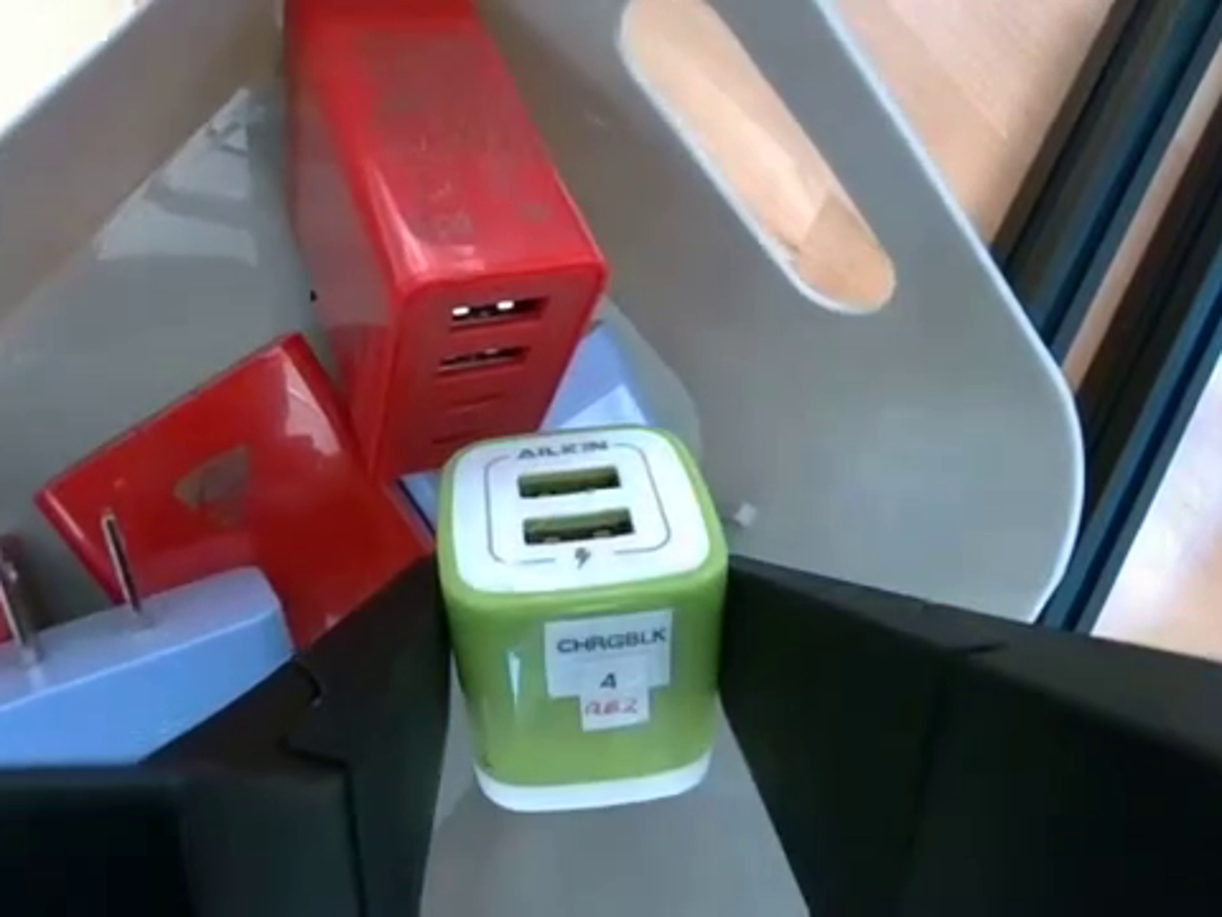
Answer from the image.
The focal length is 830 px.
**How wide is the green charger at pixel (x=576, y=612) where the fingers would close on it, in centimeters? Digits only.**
3.0

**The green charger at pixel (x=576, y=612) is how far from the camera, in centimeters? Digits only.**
8.9

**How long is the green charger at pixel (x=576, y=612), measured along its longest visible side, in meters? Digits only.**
0.046

